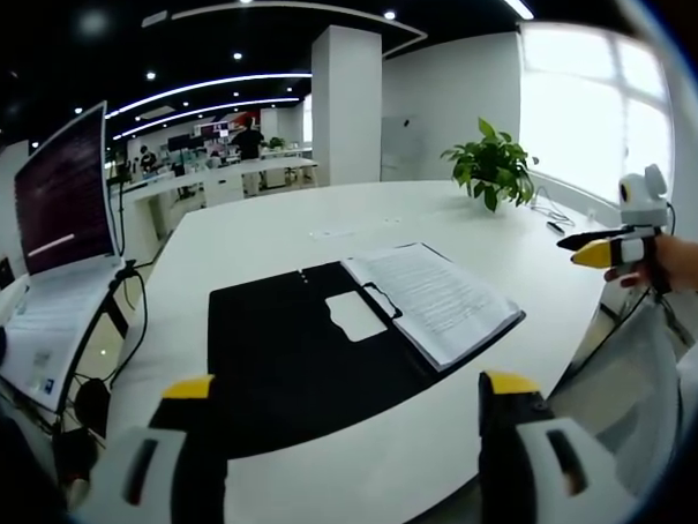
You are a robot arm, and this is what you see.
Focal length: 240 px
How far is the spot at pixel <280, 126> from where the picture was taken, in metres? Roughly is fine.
6.12
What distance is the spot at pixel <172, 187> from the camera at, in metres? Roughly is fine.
1.83
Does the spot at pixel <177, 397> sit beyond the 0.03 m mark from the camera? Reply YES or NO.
YES
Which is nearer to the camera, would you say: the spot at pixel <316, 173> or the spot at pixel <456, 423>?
spot at pixel <456, 423>
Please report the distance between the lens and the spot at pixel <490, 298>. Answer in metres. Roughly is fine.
0.36
